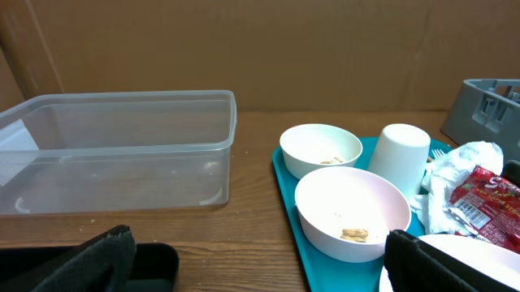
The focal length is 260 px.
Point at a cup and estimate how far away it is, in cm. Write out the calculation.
Position in the image: (403, 158)
Edges: (375, 150), (424, 168)
Apparent size = √((424 - 375)² + (168 - 150)²) = 52 px
Physical size ≈ 6.0 cm
Distance from the camera = focal length · physical size / apparent size = 260 · 6.0 / 52 = 30.0 cm
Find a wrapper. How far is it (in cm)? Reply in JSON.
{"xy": [487, 202], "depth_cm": 27.5}
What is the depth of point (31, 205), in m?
0.319
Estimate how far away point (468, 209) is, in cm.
28.9
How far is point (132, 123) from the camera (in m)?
0.438
